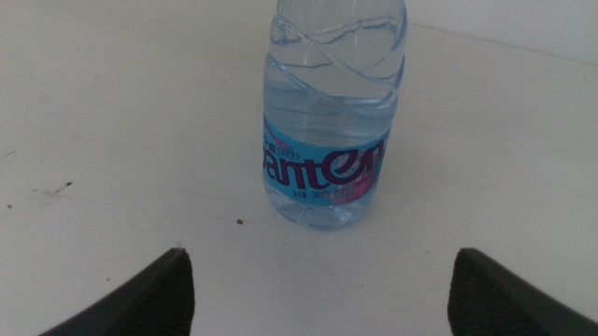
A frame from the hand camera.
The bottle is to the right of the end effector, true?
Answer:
Yes
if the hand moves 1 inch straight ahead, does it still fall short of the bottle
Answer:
Yes
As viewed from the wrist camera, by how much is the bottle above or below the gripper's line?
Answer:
Offset is 0.6 inches up.
